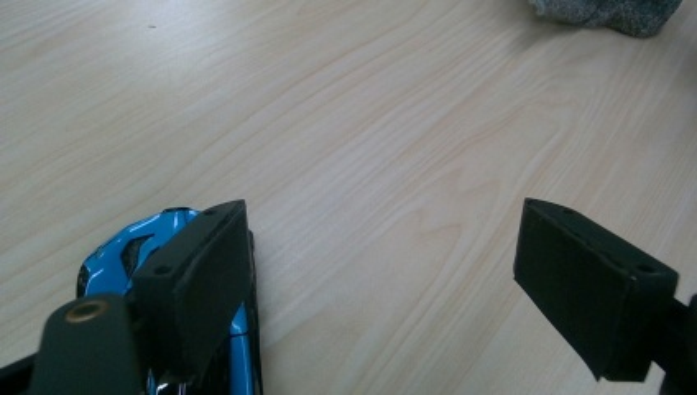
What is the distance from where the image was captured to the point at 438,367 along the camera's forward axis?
0.166 meters

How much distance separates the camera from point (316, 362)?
16.1 centimetres

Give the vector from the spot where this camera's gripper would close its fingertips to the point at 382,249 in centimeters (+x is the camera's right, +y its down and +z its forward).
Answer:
(0.8, 2.0, 7.5)

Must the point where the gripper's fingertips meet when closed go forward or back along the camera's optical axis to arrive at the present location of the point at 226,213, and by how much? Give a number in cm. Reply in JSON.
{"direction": "back", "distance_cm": 2.9}

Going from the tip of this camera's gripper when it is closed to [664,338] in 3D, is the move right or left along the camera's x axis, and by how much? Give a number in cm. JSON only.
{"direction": "right", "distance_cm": 4.5}

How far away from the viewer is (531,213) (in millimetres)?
87

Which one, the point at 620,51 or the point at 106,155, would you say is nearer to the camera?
the point at 106,155

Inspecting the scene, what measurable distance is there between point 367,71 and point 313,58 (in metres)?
0.038

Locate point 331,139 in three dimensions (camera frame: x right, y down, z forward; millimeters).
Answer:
(-11, -35, 214)

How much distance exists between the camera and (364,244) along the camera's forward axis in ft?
0.617

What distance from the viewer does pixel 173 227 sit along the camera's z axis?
6.25 inches

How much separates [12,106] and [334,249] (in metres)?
0.193

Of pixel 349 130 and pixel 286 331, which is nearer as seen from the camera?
pixel 286 331

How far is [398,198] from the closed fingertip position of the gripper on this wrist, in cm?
9.1

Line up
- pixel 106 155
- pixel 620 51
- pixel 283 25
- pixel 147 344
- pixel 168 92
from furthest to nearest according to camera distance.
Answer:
pixel 620 51, pixel 283 25, pixel 168 92, pixel 106 155, pixel 147 344

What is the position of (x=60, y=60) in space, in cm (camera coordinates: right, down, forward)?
(-17.3, -8.2, 21.2)

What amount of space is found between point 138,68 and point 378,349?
0.700 feet

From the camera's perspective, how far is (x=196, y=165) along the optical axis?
0.639 ft

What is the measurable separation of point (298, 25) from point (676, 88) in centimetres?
29.8

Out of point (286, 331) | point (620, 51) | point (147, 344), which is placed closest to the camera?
point (147, 344)

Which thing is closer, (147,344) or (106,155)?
(147,344)

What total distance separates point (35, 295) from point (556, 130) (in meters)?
0.306

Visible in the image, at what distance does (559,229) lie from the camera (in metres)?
0.078

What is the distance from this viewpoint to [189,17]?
24.1cm

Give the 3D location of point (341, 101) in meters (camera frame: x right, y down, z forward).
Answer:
(-0.005, -0.062, 0.228)

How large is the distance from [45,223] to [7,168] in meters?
0.039

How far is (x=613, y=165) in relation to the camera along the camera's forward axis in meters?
0.236
